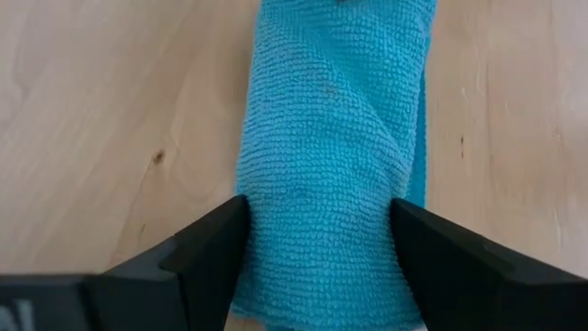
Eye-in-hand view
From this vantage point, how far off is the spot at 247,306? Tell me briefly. It's roughly 8.8 centimeters from the lens.
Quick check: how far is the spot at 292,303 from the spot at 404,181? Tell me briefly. They're about 5.3 centimeters apart.
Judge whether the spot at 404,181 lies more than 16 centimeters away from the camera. no
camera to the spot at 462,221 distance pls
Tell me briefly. It's about 10.8 centimeters away.
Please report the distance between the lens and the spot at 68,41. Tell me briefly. About 9.2 centimeters from the camera.
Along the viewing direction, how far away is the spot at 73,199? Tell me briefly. The camera is 8.2 centimeters from the spot at 73,199.
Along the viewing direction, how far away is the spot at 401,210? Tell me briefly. Looks like 9.7 centimeters.
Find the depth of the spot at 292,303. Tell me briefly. Somewhere near 8.4 centimeters.
